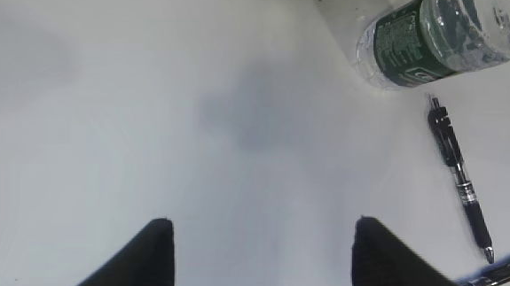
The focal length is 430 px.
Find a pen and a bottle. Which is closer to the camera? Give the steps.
Pen: pixel (440, 125), depth ~ 36.2 cm
Bottle: pixel (475, 21), depth ~ 24.6 cm
Comparison: 24.6 < 36.2
Closer: bottle
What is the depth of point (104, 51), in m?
0.29
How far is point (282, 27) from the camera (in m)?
0.33
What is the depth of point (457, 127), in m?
0.38
